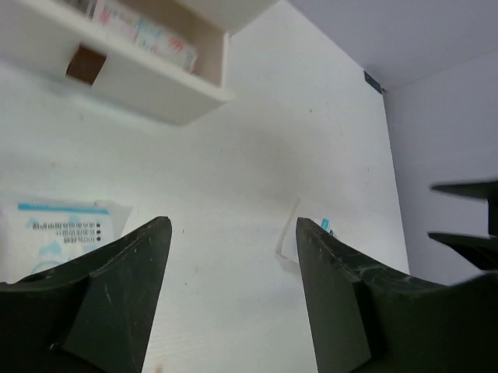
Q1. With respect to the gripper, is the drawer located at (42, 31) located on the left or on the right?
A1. From what I can see, left.

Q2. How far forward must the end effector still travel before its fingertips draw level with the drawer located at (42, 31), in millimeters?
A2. 145 mm more.

